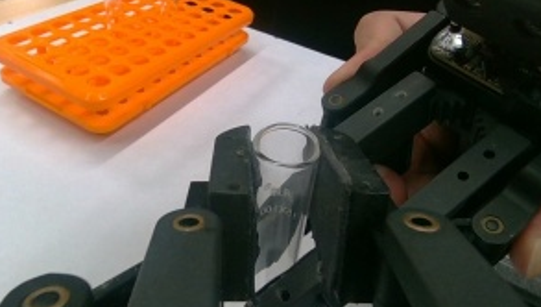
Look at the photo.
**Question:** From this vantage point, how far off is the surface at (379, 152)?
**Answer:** Seen from the camera, the surface at (379, 152) lies at a depth of 140 millimeters.

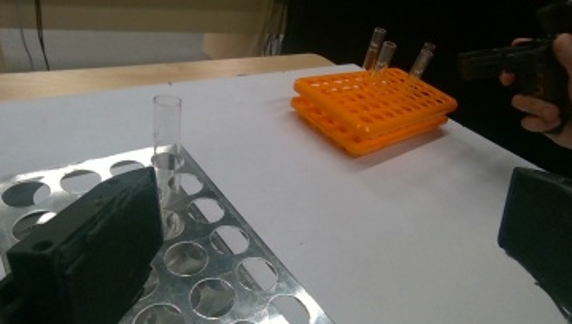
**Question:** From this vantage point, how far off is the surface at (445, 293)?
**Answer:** Seen from the camera, the surface at (445, 293) lies at a depth of 274 millimeters.

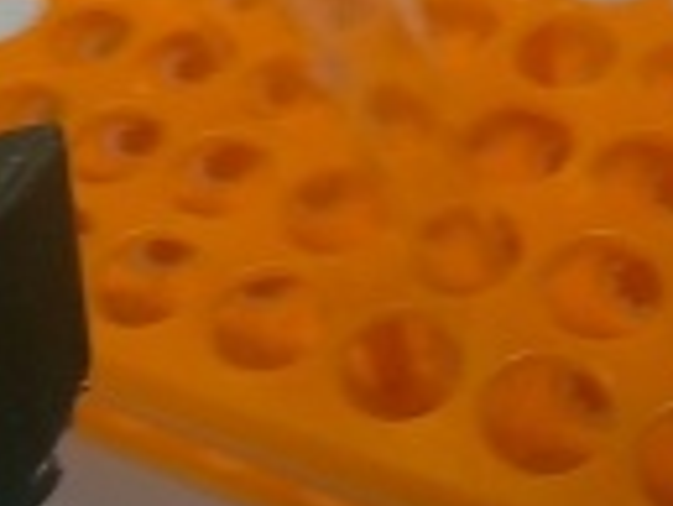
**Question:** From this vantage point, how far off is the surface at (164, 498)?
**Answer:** Seen from the camera, the surface at (164, 498) lies at a depth of 215 millimeters.

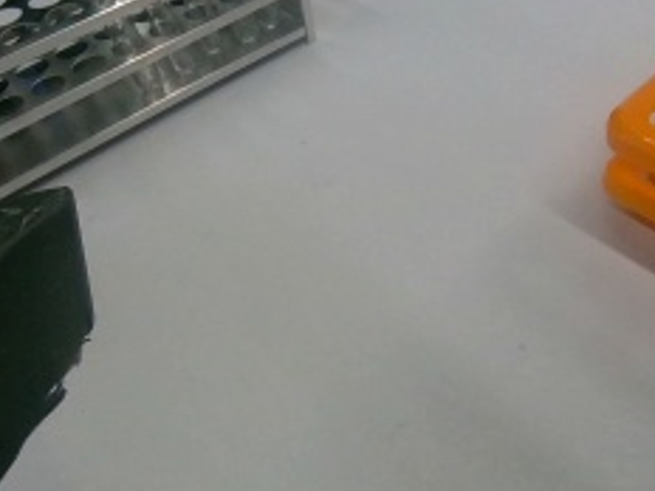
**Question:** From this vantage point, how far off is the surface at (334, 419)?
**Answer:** Seen from the camera, the surface at (334, 419) lies at a depth of 220 millimeters.

